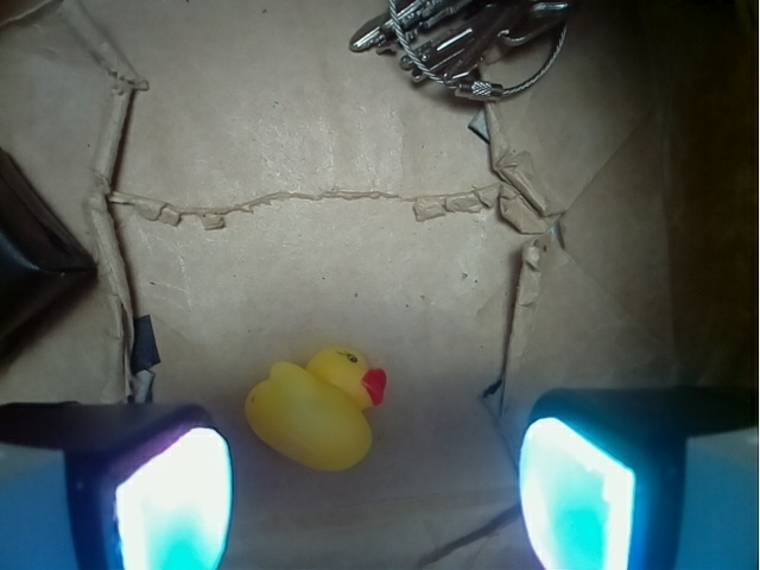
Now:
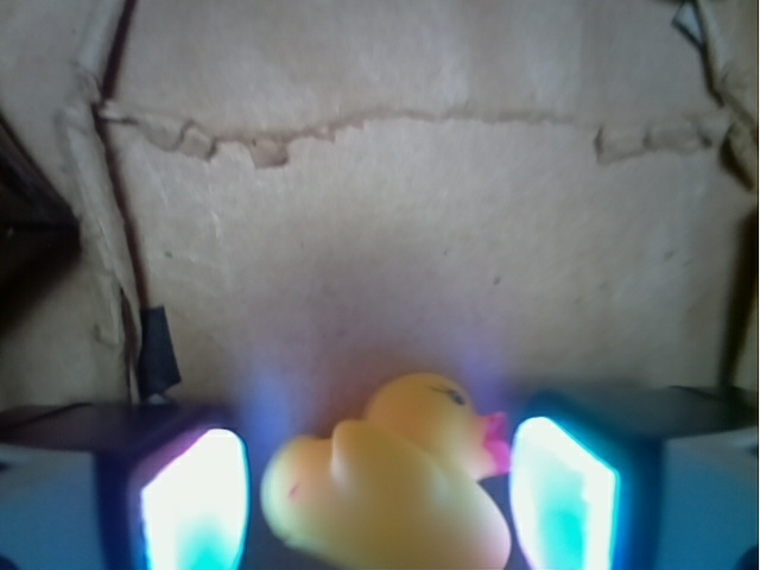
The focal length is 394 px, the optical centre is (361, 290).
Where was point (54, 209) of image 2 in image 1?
[82, 257]
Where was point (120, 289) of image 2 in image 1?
[121, 304]
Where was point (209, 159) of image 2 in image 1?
[177, 225]
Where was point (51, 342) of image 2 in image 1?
[77, 339]
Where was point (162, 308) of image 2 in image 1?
[148, 316]
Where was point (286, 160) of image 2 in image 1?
[224, 225]
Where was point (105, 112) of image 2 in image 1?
[112, 198]
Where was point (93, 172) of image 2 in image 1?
[105, 234]
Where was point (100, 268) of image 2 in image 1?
[110, 292]
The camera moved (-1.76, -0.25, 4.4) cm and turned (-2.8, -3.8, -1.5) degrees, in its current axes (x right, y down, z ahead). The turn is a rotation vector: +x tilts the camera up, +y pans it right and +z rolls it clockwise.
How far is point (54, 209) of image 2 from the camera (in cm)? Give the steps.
Match in image 1: (82, 257)
Lens distortion: too large to triangulate
Estimated depth ~ 5.7 cm
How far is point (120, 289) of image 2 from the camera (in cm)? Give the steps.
Match in image 1: (121, 304)
Lens distortion: small
Without the rotation = (121, 304) rotated by (2.8, 3.8, 1.5) degrees = (155, 279)
Disparity in x = 155 - 120 = 35 px
Pixels from centre = 155 - 361 = -206 px
Depth = (focal length * move right - pixels from centre * move ahead) / disparity = (394 * (-1.76) - (-206) * 4.4) / 35 = (-693.44 - (-906.4)) / 35 = 212.96 / 35 = 6.1 cm
